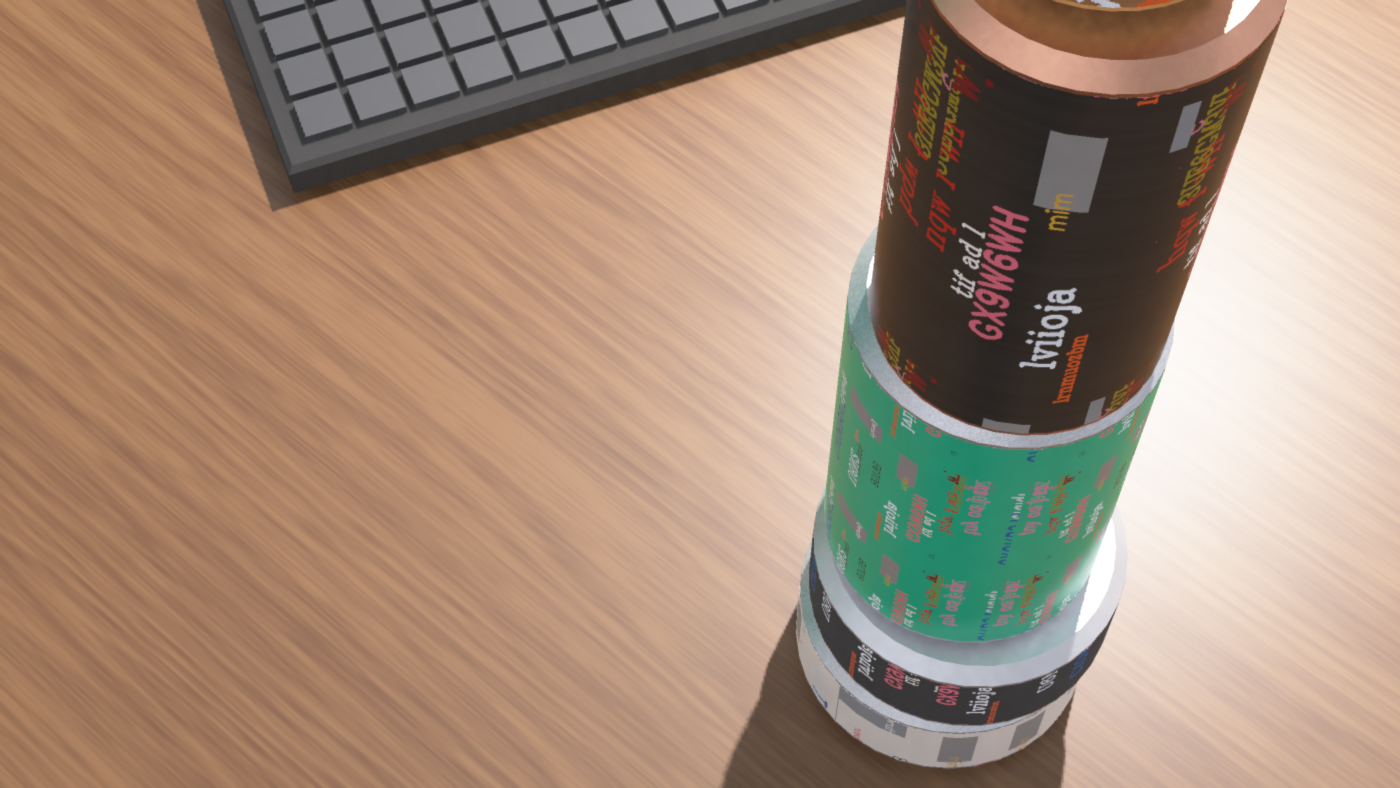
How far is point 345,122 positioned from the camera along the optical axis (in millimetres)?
704

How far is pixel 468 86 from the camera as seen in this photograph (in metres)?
0.712

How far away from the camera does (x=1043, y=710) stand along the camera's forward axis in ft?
1.913

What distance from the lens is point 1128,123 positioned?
35.8 centimetres

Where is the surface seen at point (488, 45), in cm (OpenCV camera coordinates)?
(-7.3, -12.0, 72.2)

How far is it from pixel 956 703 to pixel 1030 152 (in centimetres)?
22.5

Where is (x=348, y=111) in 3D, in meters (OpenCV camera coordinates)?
(-0.119, -0.096, 0.710)

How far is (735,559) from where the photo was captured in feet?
2.095

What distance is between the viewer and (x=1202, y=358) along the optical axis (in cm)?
67.6

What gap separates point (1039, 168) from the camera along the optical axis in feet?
1.218

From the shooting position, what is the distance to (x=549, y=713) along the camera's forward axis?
2.009ft

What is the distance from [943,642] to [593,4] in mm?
290

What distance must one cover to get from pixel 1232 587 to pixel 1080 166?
0.299 m

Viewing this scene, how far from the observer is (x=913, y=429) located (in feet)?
1.527

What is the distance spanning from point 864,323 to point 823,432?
19.4 cm

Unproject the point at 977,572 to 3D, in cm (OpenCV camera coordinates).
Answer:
(6.7, 4.3, 50.8)

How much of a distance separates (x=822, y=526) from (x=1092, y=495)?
9.9 centimetres

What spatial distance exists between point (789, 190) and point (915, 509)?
0.239m
